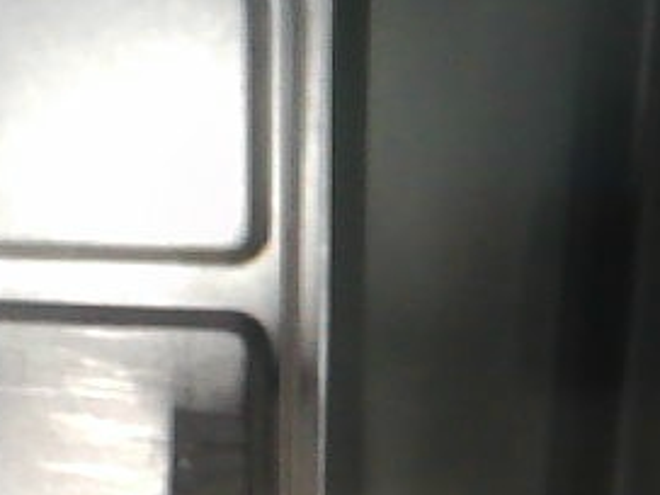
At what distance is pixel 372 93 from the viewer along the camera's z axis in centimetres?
14.4

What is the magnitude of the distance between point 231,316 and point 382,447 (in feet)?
0.087

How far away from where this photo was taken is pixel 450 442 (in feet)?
0.510

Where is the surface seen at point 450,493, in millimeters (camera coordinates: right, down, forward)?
(16, 32, 157)

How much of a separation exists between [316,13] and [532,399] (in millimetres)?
55

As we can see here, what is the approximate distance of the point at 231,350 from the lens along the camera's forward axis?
0.497ft

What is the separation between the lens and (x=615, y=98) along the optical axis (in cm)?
14.2

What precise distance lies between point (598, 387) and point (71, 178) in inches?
2.77

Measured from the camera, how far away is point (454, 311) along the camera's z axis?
0.494 feet

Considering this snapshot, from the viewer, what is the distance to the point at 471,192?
0.481 feet

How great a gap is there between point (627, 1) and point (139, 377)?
0.075 meters

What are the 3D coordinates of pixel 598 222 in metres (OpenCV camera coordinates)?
(0.032, -0.003, 0.146)

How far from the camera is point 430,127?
0.145 metres

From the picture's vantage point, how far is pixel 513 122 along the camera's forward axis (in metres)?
0.144

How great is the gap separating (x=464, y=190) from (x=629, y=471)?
4.2cm

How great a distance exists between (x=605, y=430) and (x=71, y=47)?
8.1 centimetres

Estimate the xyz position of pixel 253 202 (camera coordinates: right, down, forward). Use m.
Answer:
(-0.009, -0.005, 0.146)

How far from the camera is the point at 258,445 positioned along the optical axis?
15.4 centimetres
